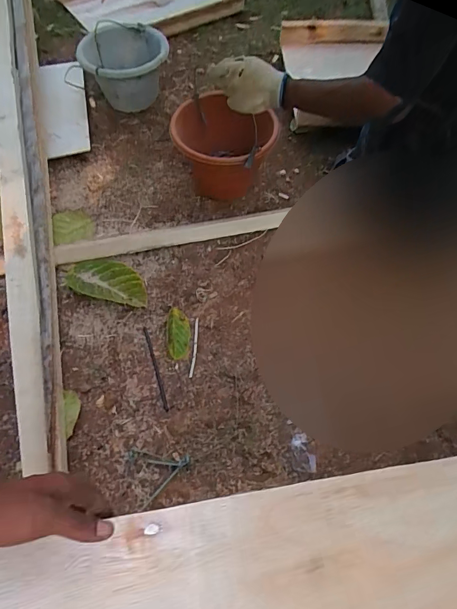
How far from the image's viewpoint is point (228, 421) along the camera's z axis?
78.5cm

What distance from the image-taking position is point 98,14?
161.8 cm

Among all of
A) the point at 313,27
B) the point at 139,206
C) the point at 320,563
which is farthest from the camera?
the point at 313,27

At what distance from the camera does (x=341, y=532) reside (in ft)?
1.609

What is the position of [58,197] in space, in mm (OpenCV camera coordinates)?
(-449, -283, 1060)

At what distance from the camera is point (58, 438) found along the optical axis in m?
0.742

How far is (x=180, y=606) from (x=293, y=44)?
161.4 centimetres

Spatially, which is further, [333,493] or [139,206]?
[139,206]

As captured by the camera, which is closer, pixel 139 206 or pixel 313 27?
pixel 139 206

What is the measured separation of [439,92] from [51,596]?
2.738 feet

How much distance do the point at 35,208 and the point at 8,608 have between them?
32.30 inches

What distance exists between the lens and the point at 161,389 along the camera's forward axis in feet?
2.698

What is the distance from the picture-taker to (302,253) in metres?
0.940

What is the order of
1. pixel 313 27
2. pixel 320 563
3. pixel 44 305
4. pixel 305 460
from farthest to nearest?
pixel 313 27 > pixel 44 305 > pixel 305 460 > pixel 320 563

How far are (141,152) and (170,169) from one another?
109mm

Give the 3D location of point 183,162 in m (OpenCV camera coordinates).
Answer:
(-0.125, -0.396, 1.121)

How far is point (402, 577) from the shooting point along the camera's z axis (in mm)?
493

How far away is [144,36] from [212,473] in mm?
1325

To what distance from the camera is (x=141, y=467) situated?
73.7 centimetres

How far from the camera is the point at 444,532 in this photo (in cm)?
54.5

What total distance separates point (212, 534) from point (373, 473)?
0.802 feet

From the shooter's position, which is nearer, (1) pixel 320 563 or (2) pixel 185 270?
(1) pixel 320 563

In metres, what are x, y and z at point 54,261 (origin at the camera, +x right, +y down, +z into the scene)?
(-0.384, -0.095, 0.883)
